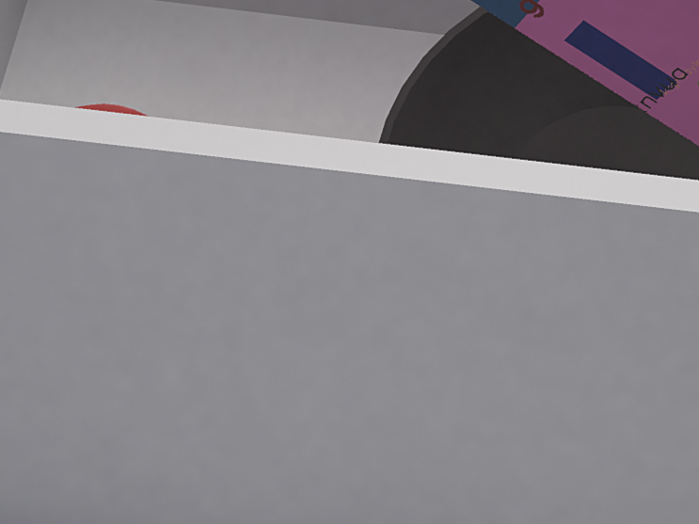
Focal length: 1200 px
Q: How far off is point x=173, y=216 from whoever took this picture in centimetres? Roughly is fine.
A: Around 23cm.
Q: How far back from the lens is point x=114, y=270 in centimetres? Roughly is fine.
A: Around 25cm.
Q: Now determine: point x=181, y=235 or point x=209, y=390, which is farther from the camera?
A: Point x=209, y=390.
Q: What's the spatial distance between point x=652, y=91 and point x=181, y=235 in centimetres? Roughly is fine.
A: Around 12cm.
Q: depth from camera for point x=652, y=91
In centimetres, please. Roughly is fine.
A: Around 29cm.
